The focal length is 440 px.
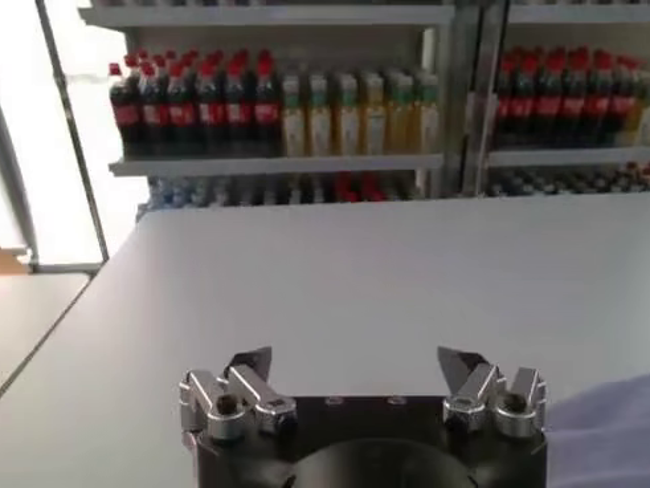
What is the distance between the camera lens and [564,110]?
1.180 metres

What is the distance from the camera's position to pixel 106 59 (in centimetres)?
154.3

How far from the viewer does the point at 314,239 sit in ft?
1.890

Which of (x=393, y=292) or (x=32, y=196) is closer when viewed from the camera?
(x=393, y=292)

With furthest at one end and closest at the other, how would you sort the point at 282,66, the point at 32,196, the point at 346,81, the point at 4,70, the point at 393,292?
the point at 32,196
the point at 4,70
the point at 282,66
the point at 346,81
the point at 393,292

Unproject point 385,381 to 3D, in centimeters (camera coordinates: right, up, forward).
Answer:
(4.9, -11.0, 34.8)

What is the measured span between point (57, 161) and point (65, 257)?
447 mm

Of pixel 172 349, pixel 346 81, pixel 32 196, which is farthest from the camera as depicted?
pixel 32 196

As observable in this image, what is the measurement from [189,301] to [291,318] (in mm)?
111

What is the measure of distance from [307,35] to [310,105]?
360mm

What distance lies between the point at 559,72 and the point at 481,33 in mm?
320

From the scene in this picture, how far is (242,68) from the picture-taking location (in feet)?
3.715

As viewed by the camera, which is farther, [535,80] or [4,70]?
[4,70]

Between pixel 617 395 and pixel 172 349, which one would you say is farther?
pixel 172 349

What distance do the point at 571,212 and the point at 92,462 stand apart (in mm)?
666

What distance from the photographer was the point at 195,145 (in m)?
1.160

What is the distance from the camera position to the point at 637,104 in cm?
119.8

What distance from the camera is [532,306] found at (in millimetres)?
438

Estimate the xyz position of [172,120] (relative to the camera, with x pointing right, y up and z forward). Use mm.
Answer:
(-387, 314, 1117)

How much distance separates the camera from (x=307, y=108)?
1145 millimetres

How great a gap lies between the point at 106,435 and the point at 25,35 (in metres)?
1.793

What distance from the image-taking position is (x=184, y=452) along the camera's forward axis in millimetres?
290

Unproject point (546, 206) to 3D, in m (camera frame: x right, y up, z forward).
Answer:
(0.341, 0.058, 0.668)
